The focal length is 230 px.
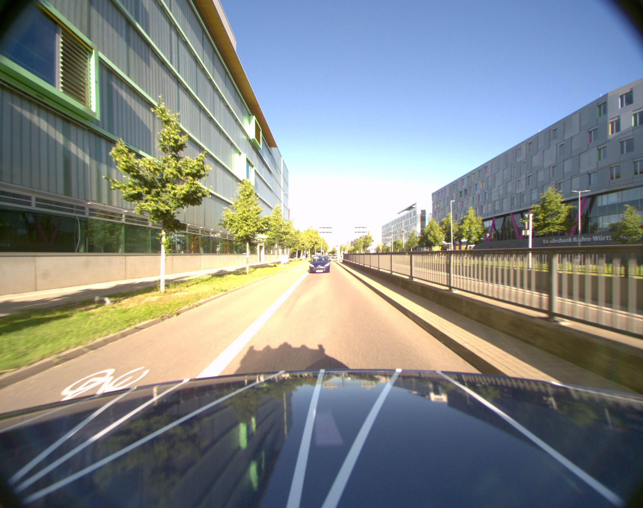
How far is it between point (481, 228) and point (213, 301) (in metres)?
63.9

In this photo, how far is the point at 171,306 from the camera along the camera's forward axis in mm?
7055

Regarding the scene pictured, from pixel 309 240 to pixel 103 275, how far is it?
5591 centimetres

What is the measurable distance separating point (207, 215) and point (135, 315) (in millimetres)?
16704

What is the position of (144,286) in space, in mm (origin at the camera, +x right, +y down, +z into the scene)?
(-8620, 1449, 10898)

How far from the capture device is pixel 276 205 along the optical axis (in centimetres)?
2749

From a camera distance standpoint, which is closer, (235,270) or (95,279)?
(95,279)

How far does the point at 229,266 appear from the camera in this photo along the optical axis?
25.3 m

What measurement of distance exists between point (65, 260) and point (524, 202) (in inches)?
2895

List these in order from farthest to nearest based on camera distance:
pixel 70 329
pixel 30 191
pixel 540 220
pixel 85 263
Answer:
1. pixel 540 220
2. pixel 85 263
3. pixel 30 191
4. pixel 70 329

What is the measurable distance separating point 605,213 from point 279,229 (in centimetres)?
5476

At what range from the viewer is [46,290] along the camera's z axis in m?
8.80

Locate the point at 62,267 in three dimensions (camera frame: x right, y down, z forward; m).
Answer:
(-10.79, 0.43, 9.37)

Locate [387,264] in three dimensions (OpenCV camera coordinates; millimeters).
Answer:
(3160, 382, 11039)

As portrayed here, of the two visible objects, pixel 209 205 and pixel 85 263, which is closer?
pixel 85 263

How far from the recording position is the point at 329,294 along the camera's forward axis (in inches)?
368

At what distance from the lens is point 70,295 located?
339 inches

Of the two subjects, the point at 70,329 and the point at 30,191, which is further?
the point at 30,191

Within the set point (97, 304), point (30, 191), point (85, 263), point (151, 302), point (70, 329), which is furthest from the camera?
point (85, 263)

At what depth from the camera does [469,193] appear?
73.3m

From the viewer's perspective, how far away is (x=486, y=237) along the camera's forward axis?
65877 mm

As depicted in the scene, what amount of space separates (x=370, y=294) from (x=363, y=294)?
0.29 meters

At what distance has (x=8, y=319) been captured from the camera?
5.59 m
